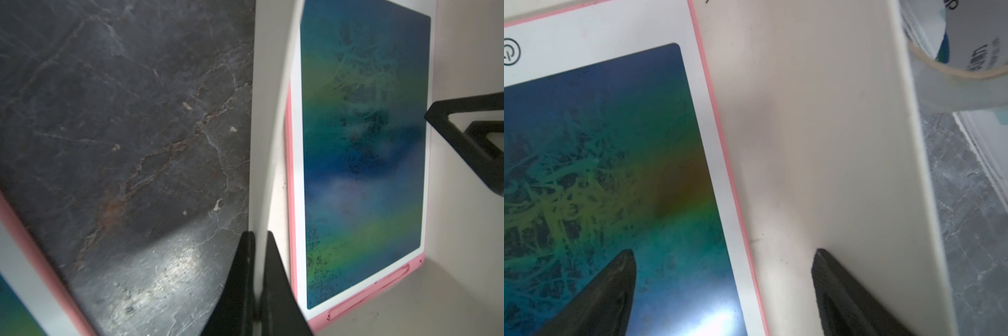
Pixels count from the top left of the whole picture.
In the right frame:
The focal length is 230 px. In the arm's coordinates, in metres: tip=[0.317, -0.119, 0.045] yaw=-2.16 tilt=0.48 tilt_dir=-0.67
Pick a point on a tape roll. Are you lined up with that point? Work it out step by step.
Tape roll: at (967, 48)
Spot straight below the gripper: (724, 239)
Error right in the picture ≈ 0.125 m
Error up in the picture ≈ 0.096 m
Picture right, in the arm's axes = (cos(yaw), sin(yaw)) = (cos(-2.16), sin(-2.16)) = (-0.556, -0.831)
Picture up, in the arm's axes = (-sin(yaw), cos(yaw)) = (0.831, -0.556)
Move = error right × picture right + error up × picture up = 0.125 × (-0.556, -0.831) + 0.096 × (0.831, -0.556) = (0.010, -0.157) m
New position = tip + move = (0.317, -0.119) + (0.010, -0.157) = (0.327, -0.276) m
Length of the move = √(0.010² + (-0.157)²) = 0.157 m
Lined up (within 0.02 m)? 0.157 ≥ 0.02, so no
